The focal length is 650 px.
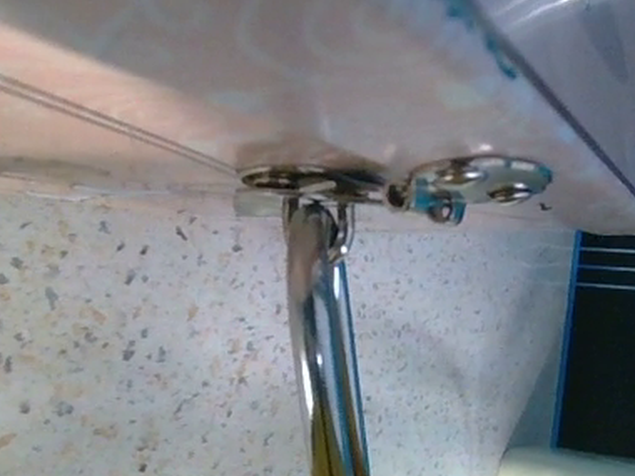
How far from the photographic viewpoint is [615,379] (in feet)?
1.938

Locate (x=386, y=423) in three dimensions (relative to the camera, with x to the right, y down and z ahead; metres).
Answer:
(0.028, 0.075, 0.256)

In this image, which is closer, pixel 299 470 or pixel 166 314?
pixel 166 314

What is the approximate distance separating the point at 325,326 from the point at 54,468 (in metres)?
0.091

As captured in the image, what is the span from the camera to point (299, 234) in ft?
0.218

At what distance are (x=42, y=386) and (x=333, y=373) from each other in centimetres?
8.4

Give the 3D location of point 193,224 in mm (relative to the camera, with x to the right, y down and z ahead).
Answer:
(-30, -3, 160)

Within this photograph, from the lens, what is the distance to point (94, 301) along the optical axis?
0.136 meters

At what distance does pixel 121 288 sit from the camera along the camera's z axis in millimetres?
142

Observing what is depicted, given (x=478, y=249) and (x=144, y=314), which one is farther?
(x=478, y=249)

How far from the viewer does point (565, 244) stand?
54.2 cm

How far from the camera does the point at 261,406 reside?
186 mm

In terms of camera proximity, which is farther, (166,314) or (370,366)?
(370,366)

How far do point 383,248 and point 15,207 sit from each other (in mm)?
149

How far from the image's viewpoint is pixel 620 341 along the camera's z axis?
0.598 meters

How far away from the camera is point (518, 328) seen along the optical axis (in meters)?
0.421

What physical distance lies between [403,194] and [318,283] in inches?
0.50

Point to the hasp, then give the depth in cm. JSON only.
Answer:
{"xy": [313, 182], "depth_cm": 6.5}
